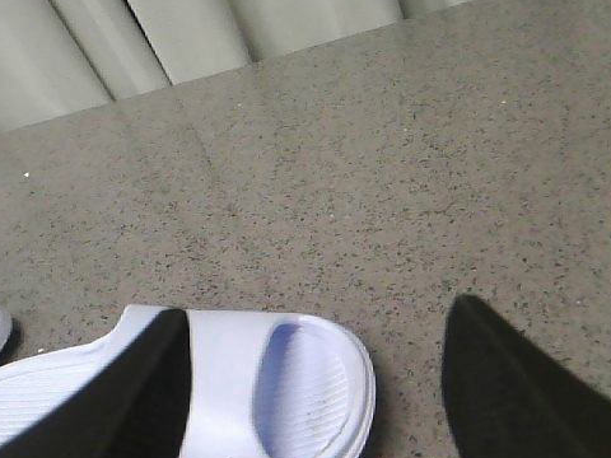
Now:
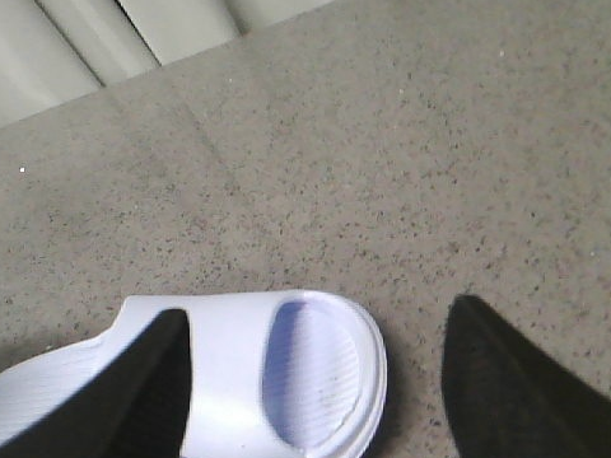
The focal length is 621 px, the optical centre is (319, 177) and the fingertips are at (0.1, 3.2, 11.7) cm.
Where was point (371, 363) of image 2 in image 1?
[360, 389]
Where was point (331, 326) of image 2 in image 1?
[324, 350]
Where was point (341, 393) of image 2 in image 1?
[329, 417]
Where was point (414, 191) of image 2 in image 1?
[411, 227]
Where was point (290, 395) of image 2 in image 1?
[279, 414]
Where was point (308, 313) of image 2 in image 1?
[302, 337]
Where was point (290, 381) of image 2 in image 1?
[280, 401]
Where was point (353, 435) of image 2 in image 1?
[338, 457]
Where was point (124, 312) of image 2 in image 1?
[123, 317]
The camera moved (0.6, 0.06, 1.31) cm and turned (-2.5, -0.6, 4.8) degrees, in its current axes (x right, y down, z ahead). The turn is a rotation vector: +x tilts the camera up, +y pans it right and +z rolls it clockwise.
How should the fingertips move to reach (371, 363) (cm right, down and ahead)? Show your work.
In image 1: (360, 389)
Lens distortion: small
Without the rotation = (360, 389) rotated by (2.5, 0.6, -4.8) degrees = (382, 355)
Disparity in x = 382 - 371 = 11 px
Pixels from centre = 382 - 319 = 63 px
Depth = (focal length * move right - pixels from centre * move ahead) / disparity = (621 * 0.6 - 63 * 1.31) / 11 = (372.6 - 82.53) / 11 = 290.07 / 11 = 26.4 cm
Right of the camera = (x - centre x) * depth / focal length = (371 - 319) * 26.4 / 621 = 2.2 cm
Down from the camera = (y - centre y) * depth / focal length = (363 - 177) * 26.4 / 621 = 7.9 cm
From the fingertips = (right, down, depth) - fingertips = (2.2, 7.9, 26.4) - (0.1, 3.2, 11.7) = (2.1, 4.7, 14.7) cm
Between the fingers? no
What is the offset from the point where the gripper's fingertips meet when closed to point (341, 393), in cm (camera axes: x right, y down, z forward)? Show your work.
In image 1: (329, 417)
Lens distortion: small
Without the rotation = (329, 417) rotated by (2.5, 0.6, -4.8) degrees = (354, 385)
Disparity in x = 354 - 341 = 13 px
Pixels from centre = 354 - 319 = 35 px
Depth = (focal length * move right - pixels from centre * move ahead) / disparity = (621 * 0.6 - 35 * 1.31) / 13 = (372.6 - 45.85) / 13 = 326.75 / 13 = 25.1 cm
Right of the camera = (x - centre x) * depth / focal length = (341 - 319) * 25.1 / 621 = 0.9 cm
Down from the camera = (y - centre y) * depth / focal length = (393 - 177) * 25.1 / 621 = 8.7 cm
From the fingertips = (right, down, depth) - fingertips = (0.9, 8.7, 25.1) - (0.1, 3.2, 11.7) = (0.8, 5.5, 13.4) cm
Between the fingers? no
